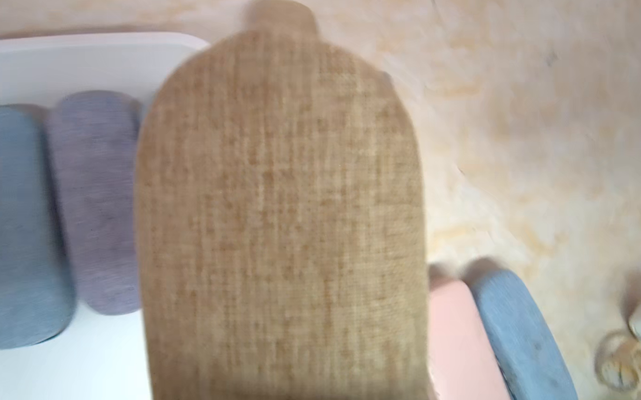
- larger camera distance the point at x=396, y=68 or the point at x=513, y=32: The point at x=513, y=32.
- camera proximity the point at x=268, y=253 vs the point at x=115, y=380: The point at x=268, y=253.
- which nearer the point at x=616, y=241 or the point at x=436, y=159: The point at x=436, y=159.
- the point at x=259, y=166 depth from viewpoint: 2.1 inches.
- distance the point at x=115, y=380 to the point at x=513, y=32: 21.1 inches.
